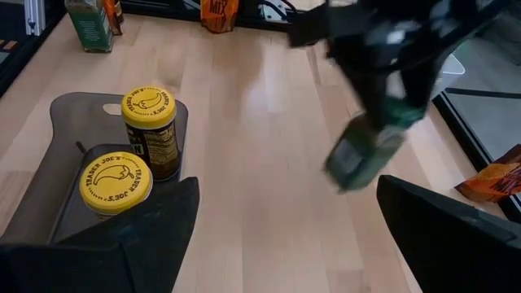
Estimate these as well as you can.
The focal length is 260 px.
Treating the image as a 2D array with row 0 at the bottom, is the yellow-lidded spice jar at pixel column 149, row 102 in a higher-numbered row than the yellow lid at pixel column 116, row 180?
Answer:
yes
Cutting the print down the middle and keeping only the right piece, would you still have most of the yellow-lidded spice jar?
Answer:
no
